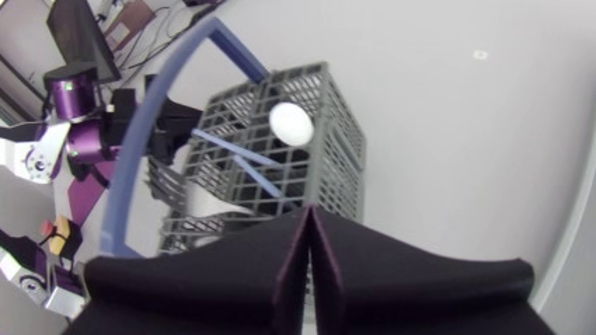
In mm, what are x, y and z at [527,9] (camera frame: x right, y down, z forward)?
(330, -218, 326)

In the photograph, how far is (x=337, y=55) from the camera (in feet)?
1.55

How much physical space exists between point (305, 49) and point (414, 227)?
367 mm

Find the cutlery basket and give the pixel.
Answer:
(334,167)

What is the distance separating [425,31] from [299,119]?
0.940 feet

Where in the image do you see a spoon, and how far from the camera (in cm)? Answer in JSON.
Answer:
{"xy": [288, 121], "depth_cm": 25.1}

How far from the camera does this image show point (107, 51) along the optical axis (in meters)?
0.79

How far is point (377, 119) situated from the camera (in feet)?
1.22

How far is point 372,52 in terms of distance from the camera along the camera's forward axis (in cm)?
43.6

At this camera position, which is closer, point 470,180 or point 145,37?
point 470,180

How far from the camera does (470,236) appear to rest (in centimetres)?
25.3

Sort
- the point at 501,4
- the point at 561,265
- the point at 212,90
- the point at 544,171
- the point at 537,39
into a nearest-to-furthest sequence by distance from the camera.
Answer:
the point at 561,265 < the point at 544,171 < the point at 537,39 < the point at 501,4 < the point at 212,90

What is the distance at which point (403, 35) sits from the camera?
42.4 centimetres

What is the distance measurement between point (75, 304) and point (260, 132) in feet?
1.48

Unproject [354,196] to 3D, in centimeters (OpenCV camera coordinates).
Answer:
(5.3, 2.9, 30.1)

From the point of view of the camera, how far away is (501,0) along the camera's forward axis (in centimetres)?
36.0

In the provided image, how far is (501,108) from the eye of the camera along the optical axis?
292 mm

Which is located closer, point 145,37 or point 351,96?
point 351,96

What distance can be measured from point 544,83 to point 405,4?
27.8cm
